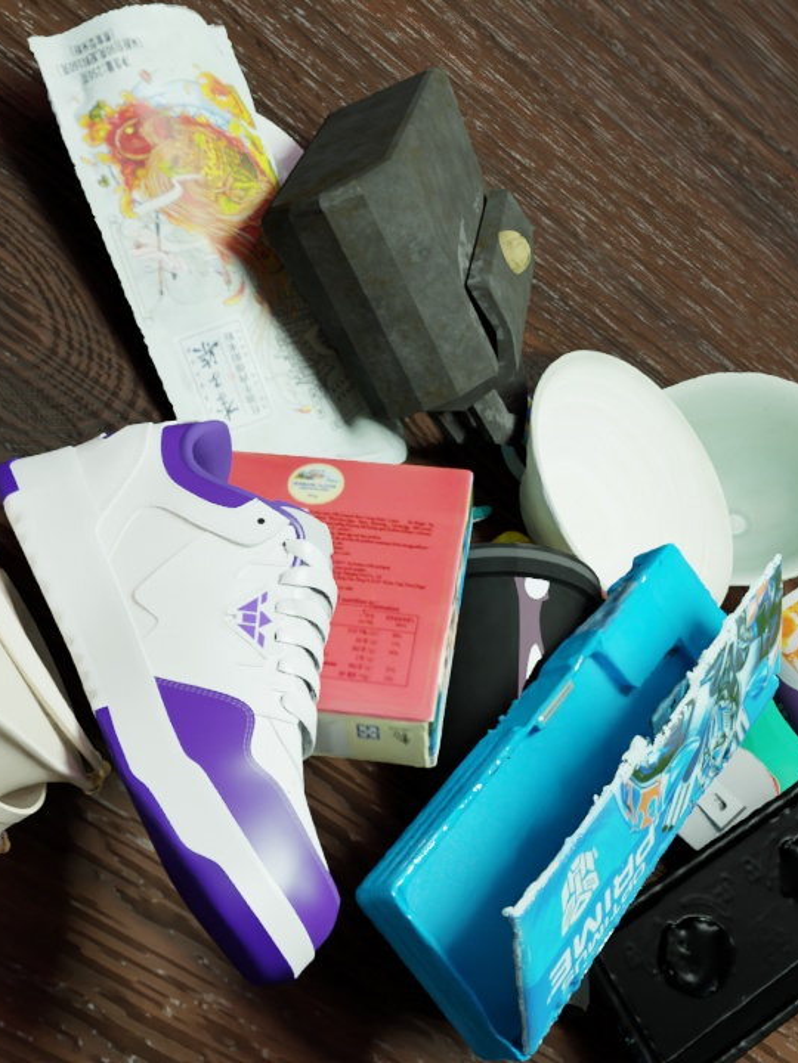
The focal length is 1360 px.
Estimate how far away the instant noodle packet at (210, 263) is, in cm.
72.3
